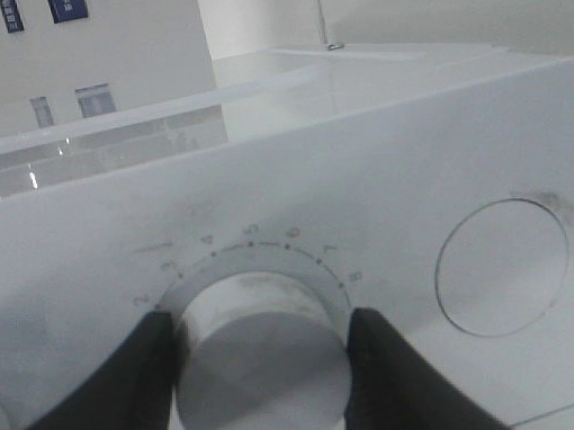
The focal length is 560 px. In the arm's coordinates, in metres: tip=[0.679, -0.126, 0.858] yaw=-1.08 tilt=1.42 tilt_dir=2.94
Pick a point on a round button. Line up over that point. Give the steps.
Round button: at (503, 268)
Where the gripper would land: (256, 356)
Gap right in the image ≈ -0.007 m (measured parallel to the ground, though from here the point appears right of the landing spot)
Gap up in the image ≈ -0.009 m (measured parallel to the ground, though from here the point appears above the landing spot)
Image right, in the arm's axes = (cos(yaw), sin(yaw)) = (cos(-1.08), sin(-1.08)) = (0.471, -0.882)
Image up, in the arm's axes = (-sin(yaw), cos(yaw)) = (0.882, 0.471)
Move = gap right × image right + gap up × image up = -0.007 × (0.471, -0.882) + (-0.009) × (0.882, 0.471) = (-0.011, 0.002) m
New position = tip + move = (0.679, -0.126) + (-0.011, 0.002) = (0.668, -0.124) m
Length of the move = √((-0.011)² + 0.002²) = 0.011 m
Lined up before the move (within 0.02 m)? 0.011 < 0.02, so yes
